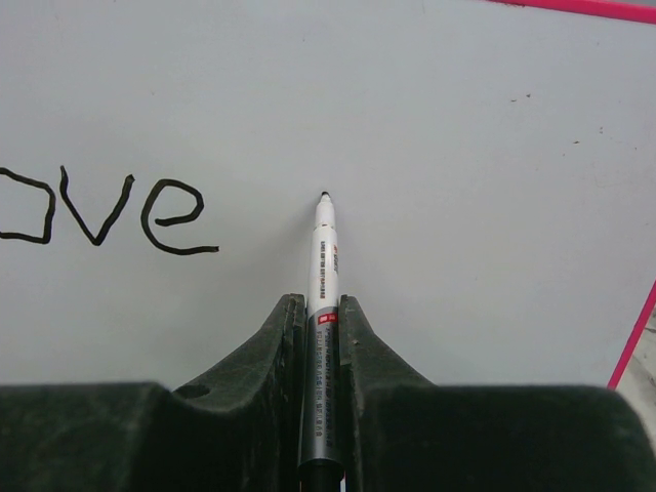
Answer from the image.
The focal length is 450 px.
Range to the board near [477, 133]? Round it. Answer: Estimated at 19 cm.
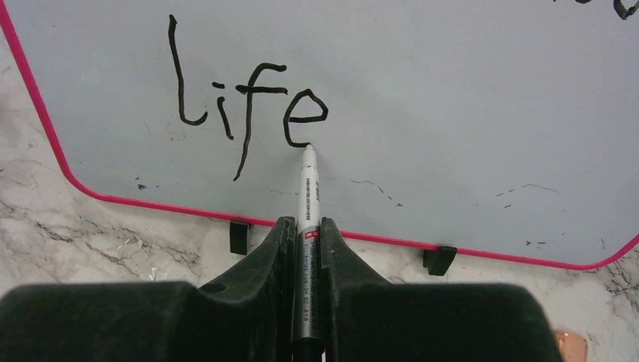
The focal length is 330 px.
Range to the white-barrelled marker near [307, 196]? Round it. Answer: Estimated at 15 cm.
